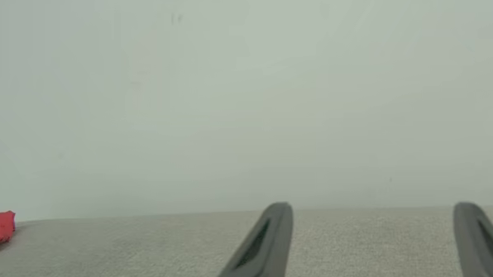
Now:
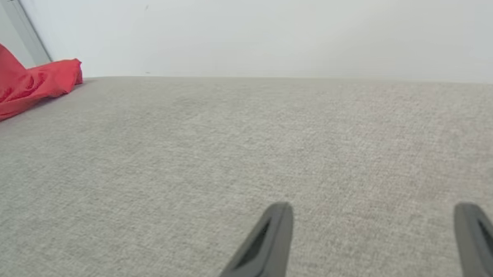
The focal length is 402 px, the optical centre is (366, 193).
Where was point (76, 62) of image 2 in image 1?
[11, 214]
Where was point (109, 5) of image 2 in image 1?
[23, 153]
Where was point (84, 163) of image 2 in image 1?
out of view
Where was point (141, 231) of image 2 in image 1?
out of view
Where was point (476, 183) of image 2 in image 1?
out of view
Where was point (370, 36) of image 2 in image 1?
[256, 172]
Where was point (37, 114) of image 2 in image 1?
out of view
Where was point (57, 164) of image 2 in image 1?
out of view
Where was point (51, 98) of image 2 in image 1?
out of view
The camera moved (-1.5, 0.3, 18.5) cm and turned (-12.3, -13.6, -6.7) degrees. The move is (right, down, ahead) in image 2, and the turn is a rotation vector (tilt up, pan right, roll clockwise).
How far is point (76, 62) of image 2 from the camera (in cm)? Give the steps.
In image 1: (11, 214)
Lens distortion: too large to triangulate
Estimated depth ~ 45.5 cm
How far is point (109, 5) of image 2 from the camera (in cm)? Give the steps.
In image 1: (23, 153)
Lens distortion: too large to triangulate
Estimated depth ~ 66.2 cm
